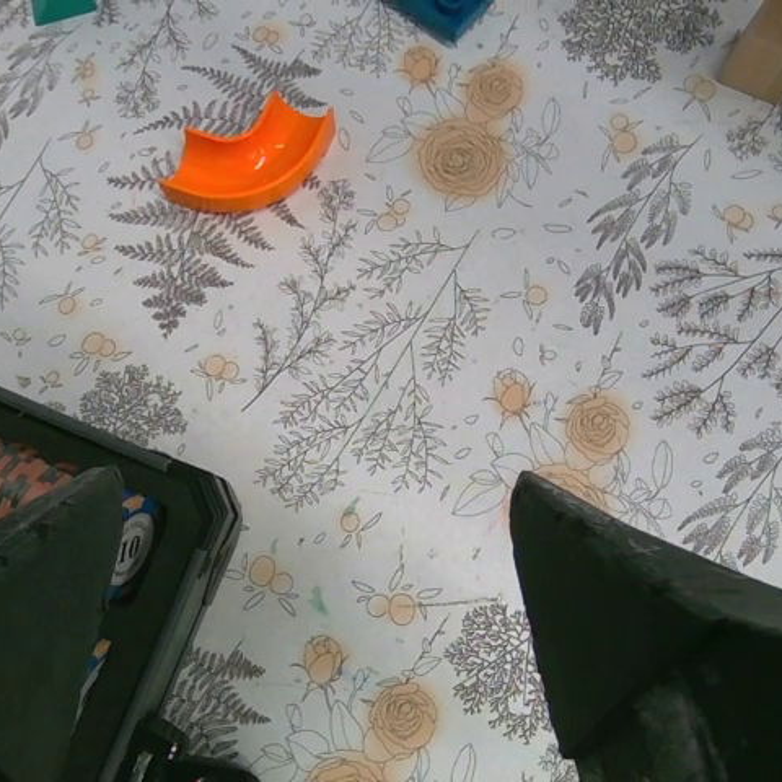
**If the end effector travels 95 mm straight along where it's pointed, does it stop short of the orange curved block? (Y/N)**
Y

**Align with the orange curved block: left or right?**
left

